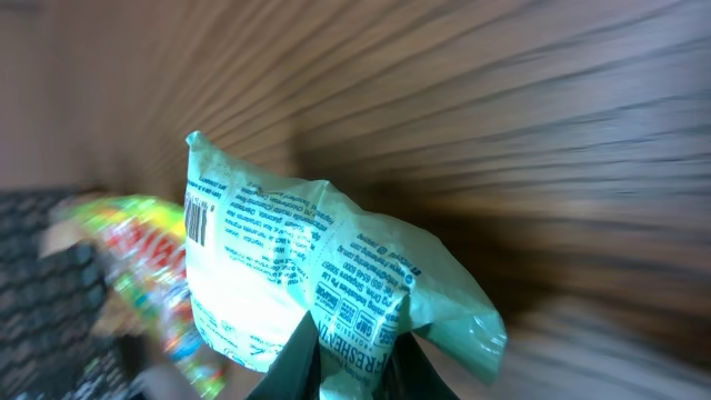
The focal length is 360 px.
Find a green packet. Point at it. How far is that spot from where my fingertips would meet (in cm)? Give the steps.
Where the fingertips would meet: pixel (351, 330), depth ≈ 9.5 cm
Green packet: pixel (292, 255), depth ≈ 9.1 cm
Forward = object depth - fingertip depth = 9.1 - 9.5 = -0.4 cm
Right of the fingertips ≈ -1.5 cm
Down from the fingertips ≈ -2.1 cm
Distance = sqrt(forward^2 + right^2 + down^2) = sqrt((-0.4)^2 + (-1.5)^2 + (-2.1)^2) = 2.6 cm
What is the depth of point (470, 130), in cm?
9.8
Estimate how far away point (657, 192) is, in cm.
7.2
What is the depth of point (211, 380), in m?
0.299
